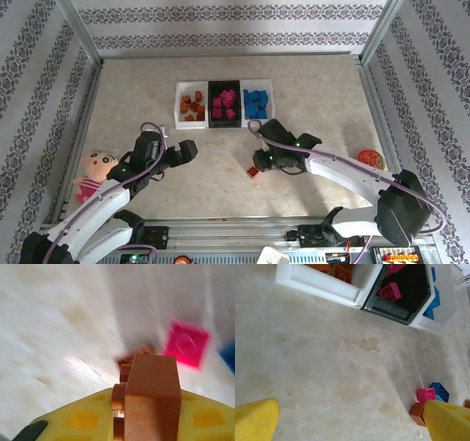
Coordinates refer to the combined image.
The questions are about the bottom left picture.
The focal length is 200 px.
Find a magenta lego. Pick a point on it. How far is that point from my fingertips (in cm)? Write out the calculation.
Where the fingertips would meet: pixel (139, 398), depth ≈ 9.3 cm
Magenta lego: pixel (186, 343), depth ≈ 15.8 cm
Ahead = object depth - fingertip depth = 15.8 - 9.3 = 6.5 cm
Right of the fingertips ≈ 3.8 cm
Down from the fingertips ≈ -2.0 cm
Total distance = √(ahead² + right² + down²) = √(6.5² + 3.8² + (-2.0)²) = 7.8 cm
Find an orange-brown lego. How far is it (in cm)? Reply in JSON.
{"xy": [152, 395], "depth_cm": 6.3}
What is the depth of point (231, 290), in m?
0.168
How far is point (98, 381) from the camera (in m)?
0.200
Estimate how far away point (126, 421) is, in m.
0.066
